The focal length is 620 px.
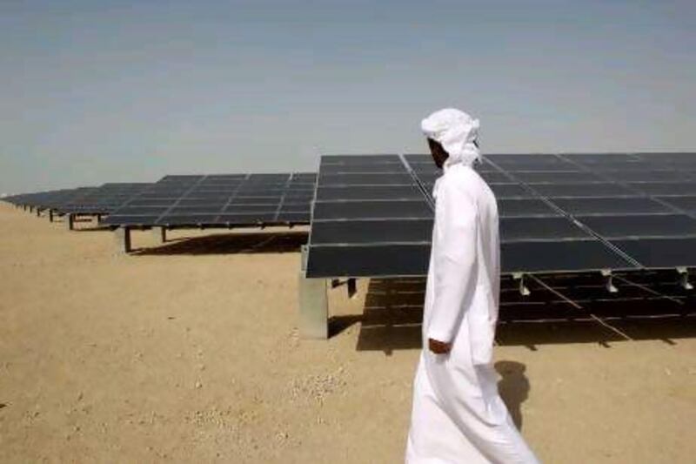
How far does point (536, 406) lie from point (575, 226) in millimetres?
4053

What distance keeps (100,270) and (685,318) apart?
530 inches

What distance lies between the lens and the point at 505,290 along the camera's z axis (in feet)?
39.6

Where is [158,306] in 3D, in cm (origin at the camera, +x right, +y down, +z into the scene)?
(-357, 141, 1177)

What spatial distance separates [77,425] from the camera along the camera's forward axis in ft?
21.4

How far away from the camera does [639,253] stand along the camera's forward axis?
28.8 ft

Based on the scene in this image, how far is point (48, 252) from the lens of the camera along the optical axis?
2114cm

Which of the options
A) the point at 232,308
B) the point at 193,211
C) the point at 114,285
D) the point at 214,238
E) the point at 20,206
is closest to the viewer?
the point at 232,308

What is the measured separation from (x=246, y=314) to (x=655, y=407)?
6.70m

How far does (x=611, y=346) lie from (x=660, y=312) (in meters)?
2.22

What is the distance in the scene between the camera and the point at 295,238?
2345 centimetres

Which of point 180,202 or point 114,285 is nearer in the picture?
point 114,285

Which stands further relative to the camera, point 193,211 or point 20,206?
point 20,206

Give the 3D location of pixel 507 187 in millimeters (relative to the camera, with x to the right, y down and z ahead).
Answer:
(3103, -862, 12125)

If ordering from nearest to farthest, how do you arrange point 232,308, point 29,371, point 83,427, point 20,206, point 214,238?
point 83,427, point 29,371, point 232,308, point 214,238, point 20,206

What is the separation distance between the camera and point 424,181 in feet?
42.6

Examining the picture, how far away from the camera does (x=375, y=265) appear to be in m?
8.65

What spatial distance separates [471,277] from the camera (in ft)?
12.7

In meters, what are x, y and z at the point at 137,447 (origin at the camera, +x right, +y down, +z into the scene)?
(-2.02, 2.06, 5.98)

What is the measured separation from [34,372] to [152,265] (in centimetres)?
882

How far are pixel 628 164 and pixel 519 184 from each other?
4.14 m

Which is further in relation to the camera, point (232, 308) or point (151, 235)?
point (151, 235)

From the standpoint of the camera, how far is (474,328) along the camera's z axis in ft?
12.9
